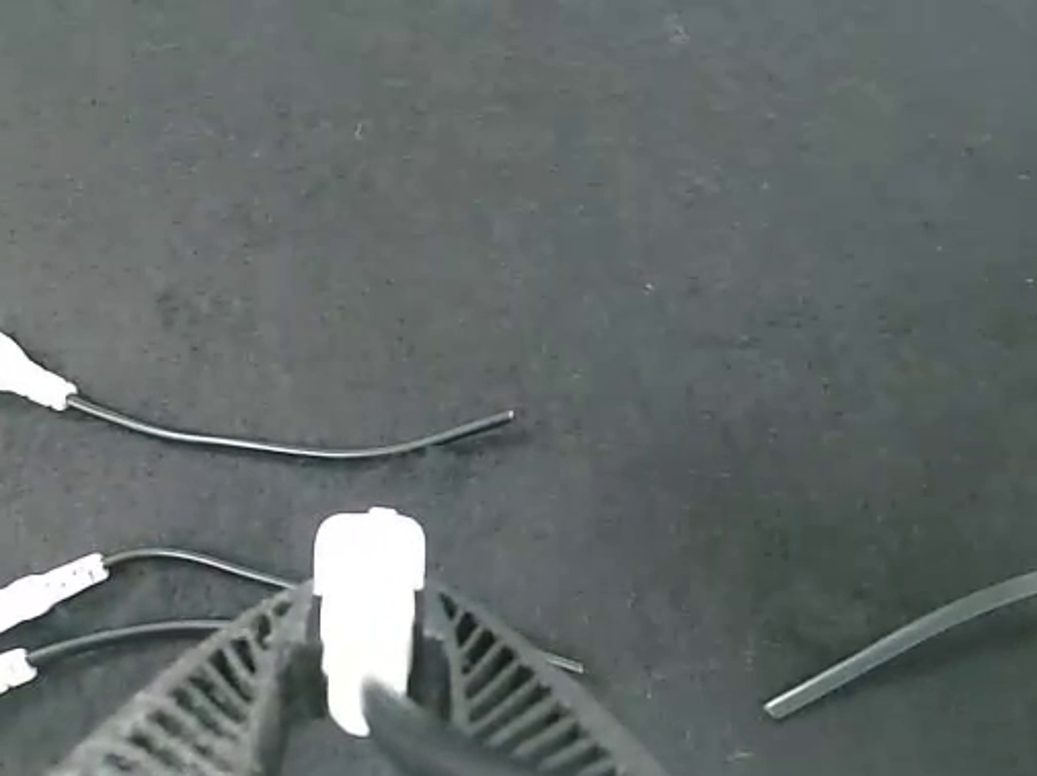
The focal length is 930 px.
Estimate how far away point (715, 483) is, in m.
0.233
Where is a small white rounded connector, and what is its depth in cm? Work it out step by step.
Position in the image: (370, 586)
Edge pixels: (319, 622), (415, 622)
Size in the image = 415 − 319 = 96 px
Actual size ≈ 1.3 cm
Distance from the camera = focal length × actual size / size in the image = 930 × 1.3 / 96 = 12.6 cm
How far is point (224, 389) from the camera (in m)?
0.260
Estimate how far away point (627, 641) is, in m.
0.224
